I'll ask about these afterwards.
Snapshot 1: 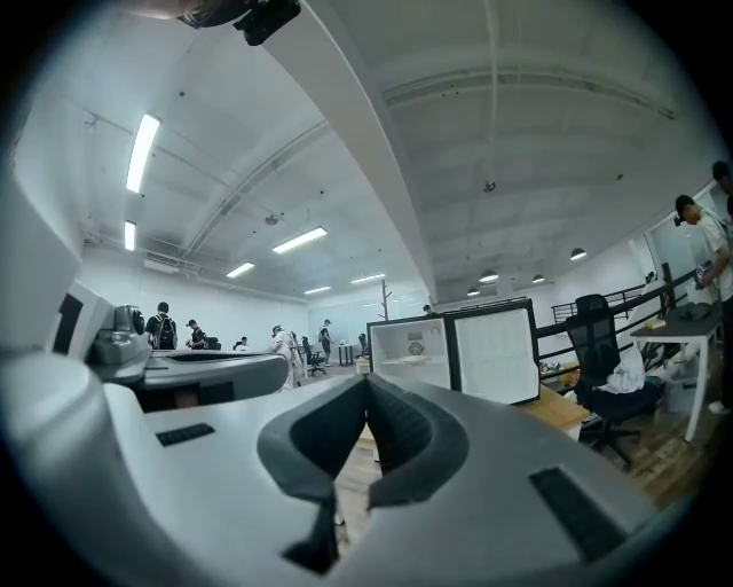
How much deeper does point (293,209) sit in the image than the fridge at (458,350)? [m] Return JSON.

{"estimate_m": 2.45}

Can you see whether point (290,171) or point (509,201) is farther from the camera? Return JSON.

{"estimate": "point (509,201)"}

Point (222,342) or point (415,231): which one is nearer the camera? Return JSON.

{"estimate": "point (415,231)"}

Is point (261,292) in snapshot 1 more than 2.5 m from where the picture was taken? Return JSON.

{"estimate": true}

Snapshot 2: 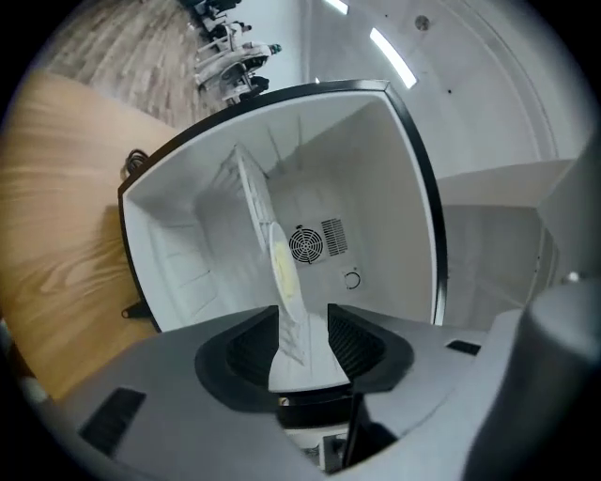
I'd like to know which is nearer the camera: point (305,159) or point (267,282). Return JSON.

{"estimate": "point (305,159)"}

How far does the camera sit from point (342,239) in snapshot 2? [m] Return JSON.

{"estimate_m": 0.33}

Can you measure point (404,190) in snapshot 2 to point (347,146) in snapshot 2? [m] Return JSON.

{"estimate_m": 0.14}

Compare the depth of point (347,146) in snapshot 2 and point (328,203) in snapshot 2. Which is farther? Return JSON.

{"estimate": "point (328,203) in snapshot 2"}

